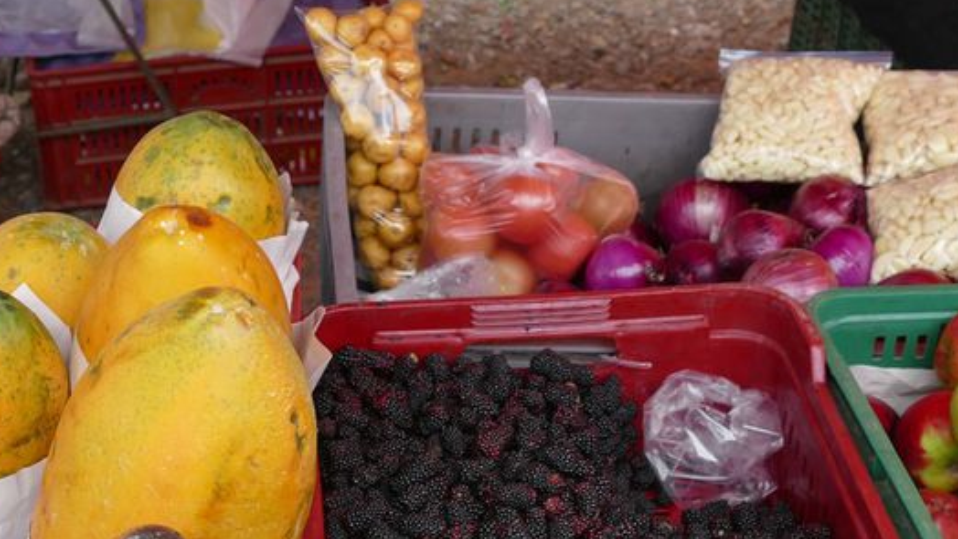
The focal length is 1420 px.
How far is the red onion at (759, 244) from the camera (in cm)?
266.0
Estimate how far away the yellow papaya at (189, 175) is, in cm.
176.6
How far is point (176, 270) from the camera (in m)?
1.500
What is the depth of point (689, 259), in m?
2.725
